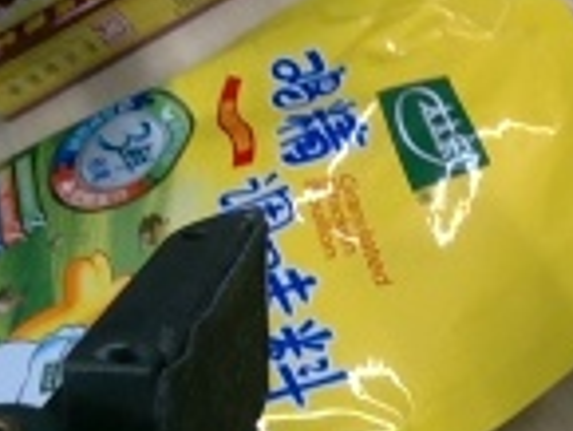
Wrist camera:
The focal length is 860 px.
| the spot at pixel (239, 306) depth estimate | 89 millimetres |
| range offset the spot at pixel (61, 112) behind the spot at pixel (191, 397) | 222 millimetres |
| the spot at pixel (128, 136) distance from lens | 248 millimetres |
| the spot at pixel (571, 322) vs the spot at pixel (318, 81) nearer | the spot at pixel (571, 322) |
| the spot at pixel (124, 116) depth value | 253 millimetres |
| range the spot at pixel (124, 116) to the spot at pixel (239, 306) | 173 millimetres |
